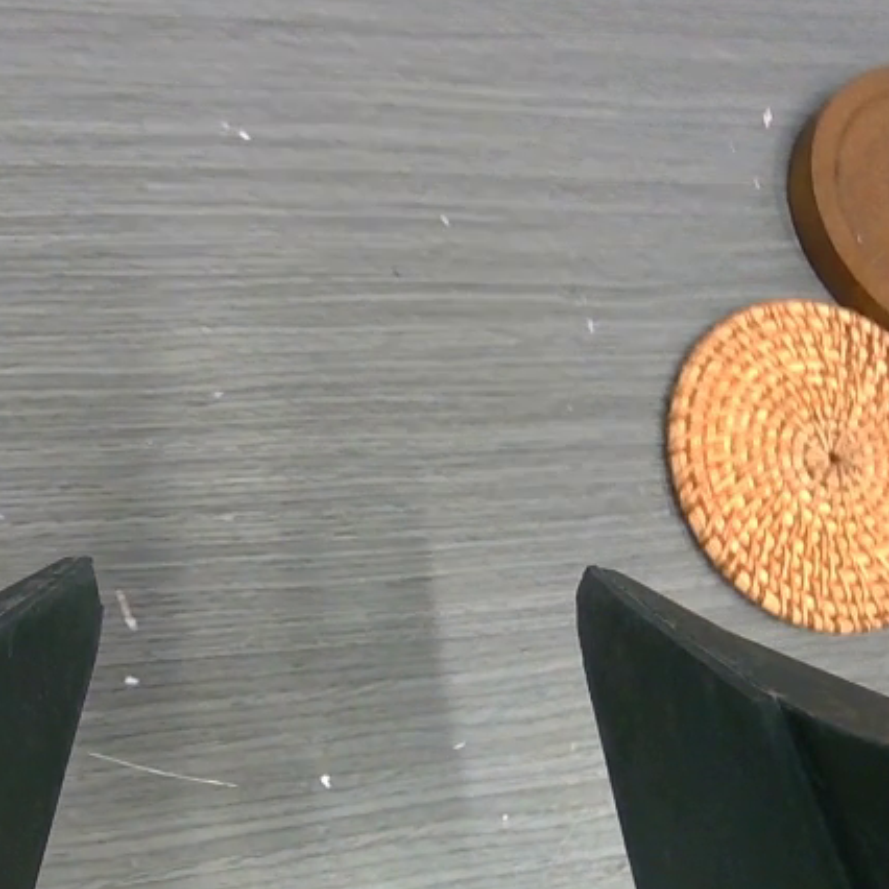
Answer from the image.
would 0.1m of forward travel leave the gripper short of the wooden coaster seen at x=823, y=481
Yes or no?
no

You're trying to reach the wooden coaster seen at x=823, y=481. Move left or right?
right

